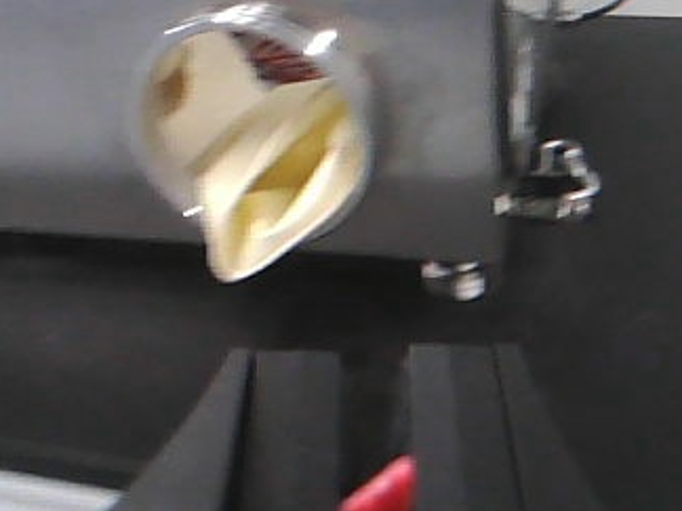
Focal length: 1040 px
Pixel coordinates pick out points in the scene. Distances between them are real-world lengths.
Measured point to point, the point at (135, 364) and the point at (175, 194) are ten centimetres apart.
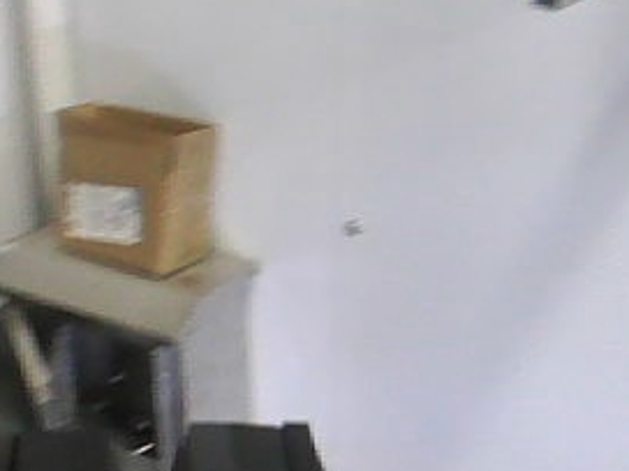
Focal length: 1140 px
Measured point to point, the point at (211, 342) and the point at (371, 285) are twenty-three centimetres apart.
